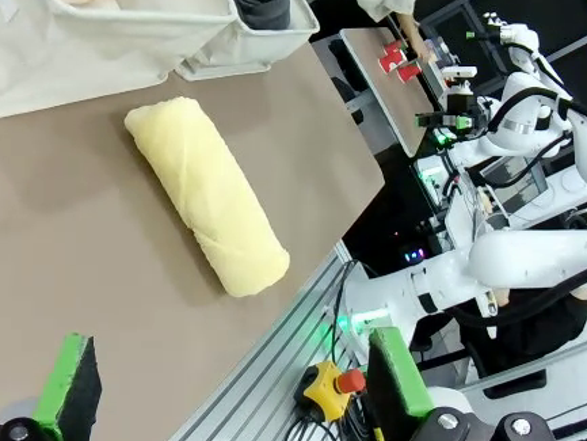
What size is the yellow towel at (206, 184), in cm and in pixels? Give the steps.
Real size ≈ 21.3 cm
Endpoints: (157, 104), (268, 286)
Size in the image = sqrt((268 - 157)^2 + (286 - 104)^2) = 213 px
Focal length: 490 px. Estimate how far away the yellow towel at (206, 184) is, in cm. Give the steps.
Depth = focal length * real size / size in the image = 490 * 21.3 / 213 = 49.0 cm
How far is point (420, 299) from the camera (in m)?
0.929
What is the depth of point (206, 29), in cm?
49.5
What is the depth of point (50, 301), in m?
0.367
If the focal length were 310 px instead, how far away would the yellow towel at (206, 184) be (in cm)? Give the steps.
Depth = focal length * real size / size in the image = 310 * 21.3 / 213 = 31.0 cm
